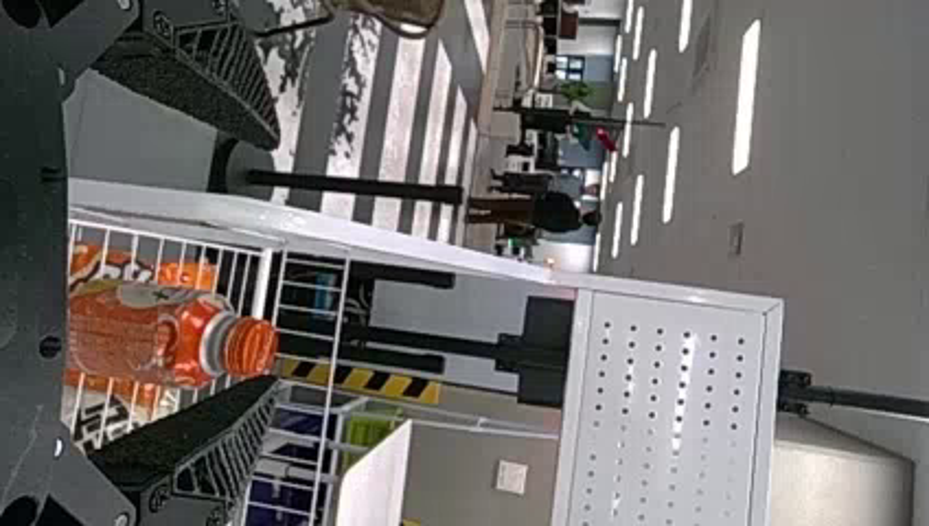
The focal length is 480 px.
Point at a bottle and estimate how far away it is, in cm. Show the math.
Pixel: (158, 334)
Opposite edges: (166, 384), (178, 288)
Span in pixels = √((178 - 166)² + (384 - 288)²) = 97 px
Actual span ≈ 6.0 cm
Distance from the camera = focal length · actual span / span in pixels = 480 · 6.0 / 97 = 29.7 cm
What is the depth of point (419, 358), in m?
1.712
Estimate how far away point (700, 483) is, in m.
0.443
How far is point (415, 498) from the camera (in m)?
2.133
